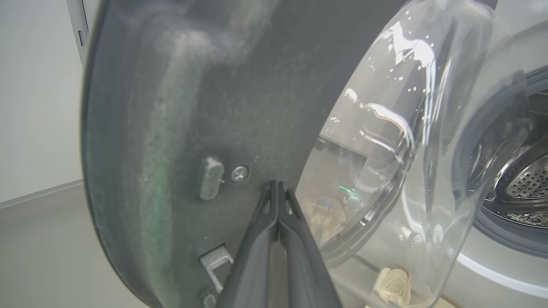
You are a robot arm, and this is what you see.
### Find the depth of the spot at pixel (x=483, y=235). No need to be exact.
35cm

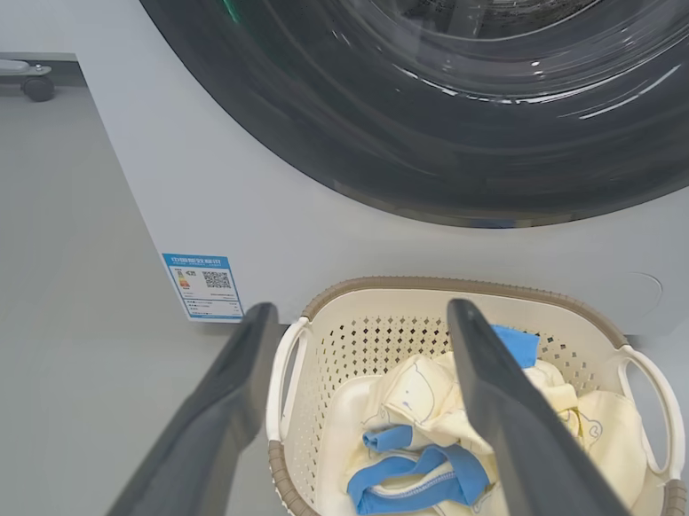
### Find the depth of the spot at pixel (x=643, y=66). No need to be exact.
25cm

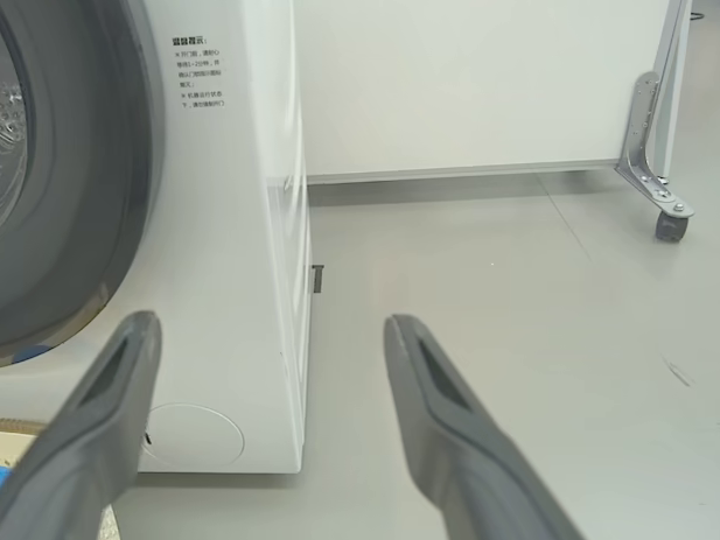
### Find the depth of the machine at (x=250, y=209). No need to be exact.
38cm

